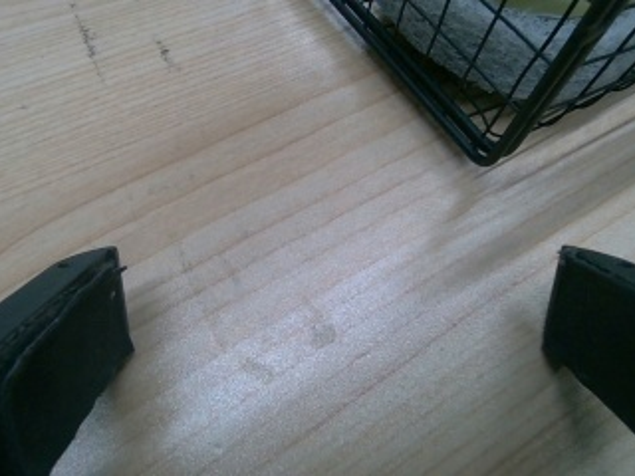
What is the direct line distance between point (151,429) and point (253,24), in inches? about 4.9 in
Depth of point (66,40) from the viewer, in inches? about 5.3 in
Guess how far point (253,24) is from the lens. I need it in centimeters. about 14.1 cm
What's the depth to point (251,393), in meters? about 0.089 m
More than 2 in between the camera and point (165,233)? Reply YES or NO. YES
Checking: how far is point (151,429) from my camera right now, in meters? about 0.085 m
